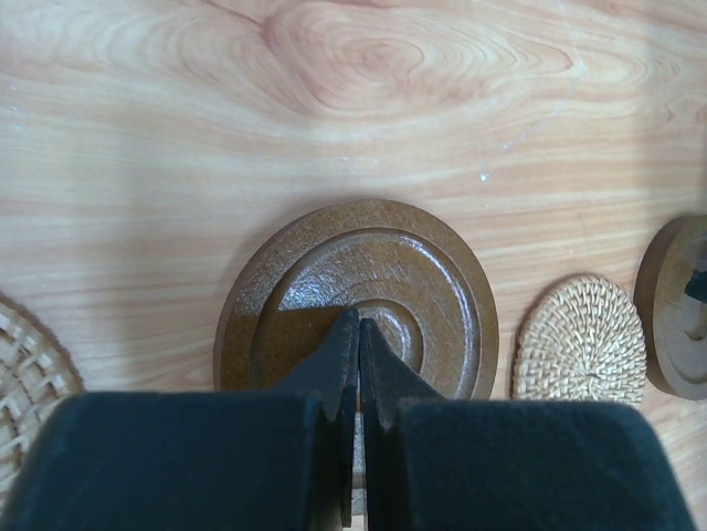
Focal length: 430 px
camera depth of the surface at (547,53): 19.8 cm.
the dark brown coaster seen at (425,260) depth: 15.9 cm.
the tan woven coaster seen at (582,340) depth value: 21.0 cm.
farther-by the surface at (525,326) vs the surface at (190,486): 16.4 cm.
the surface at (141,502) distance from lens: 3.0 cm.
more distant of the surface at (589,360) / the surface at (325,197): The surface at (589,360).
